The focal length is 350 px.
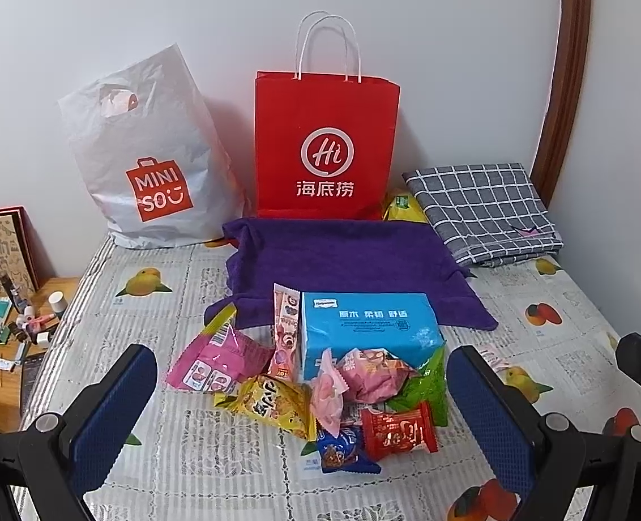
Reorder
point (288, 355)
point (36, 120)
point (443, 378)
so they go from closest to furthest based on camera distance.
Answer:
1. point (443, 378)
2. point (288, 355)
3. point (36, 120)

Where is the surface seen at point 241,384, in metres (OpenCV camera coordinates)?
(-0.075, 0.120, 0.316)

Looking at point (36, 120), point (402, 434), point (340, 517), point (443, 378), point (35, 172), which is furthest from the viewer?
point (35, 172)

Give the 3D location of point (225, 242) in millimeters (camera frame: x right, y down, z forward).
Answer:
(-161, -31, 575)

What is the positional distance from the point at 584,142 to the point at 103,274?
101.4 centimetres

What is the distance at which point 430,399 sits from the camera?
321mm

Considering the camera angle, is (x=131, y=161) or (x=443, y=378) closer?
(x=443, y=378)

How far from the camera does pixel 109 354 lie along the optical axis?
1.184 ft

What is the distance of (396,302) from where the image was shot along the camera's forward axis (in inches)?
15.80

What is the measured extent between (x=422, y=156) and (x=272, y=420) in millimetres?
597

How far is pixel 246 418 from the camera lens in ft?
1.071

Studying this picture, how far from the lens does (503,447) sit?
0.070 metres

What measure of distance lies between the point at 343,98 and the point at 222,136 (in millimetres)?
244

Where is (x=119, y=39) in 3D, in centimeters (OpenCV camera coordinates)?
(-34.9, -38.7, 44.4)

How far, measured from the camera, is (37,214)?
1.964 feet

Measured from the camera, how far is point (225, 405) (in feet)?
1.065

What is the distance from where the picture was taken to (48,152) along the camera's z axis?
529 millimetres

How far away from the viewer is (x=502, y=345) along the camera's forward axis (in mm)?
430

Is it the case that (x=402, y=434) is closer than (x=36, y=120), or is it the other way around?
(x=402, y=434)

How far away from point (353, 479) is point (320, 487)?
31mm

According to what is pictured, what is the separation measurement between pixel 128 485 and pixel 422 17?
0.810 meters

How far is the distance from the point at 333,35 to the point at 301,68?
0.085m
